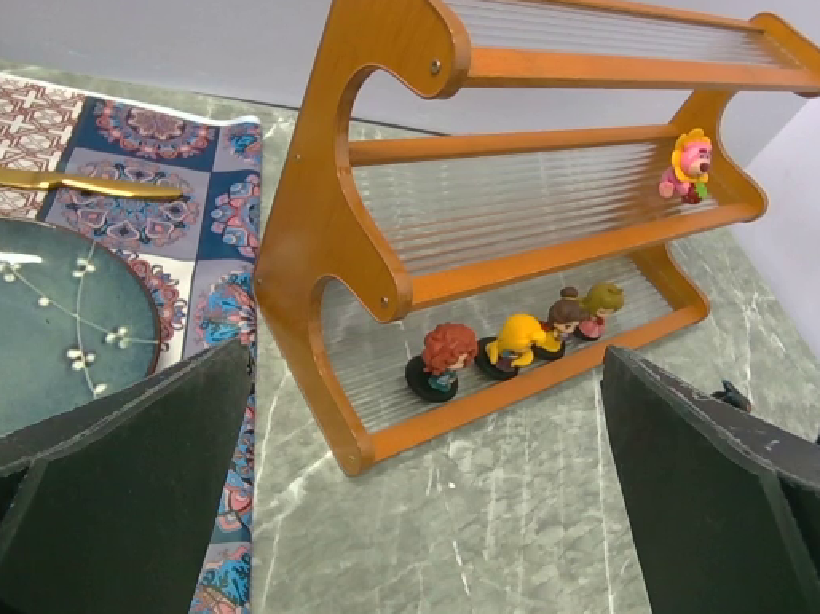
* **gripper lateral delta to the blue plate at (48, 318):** Left 277 mm.
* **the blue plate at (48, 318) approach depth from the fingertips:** 172 mm.
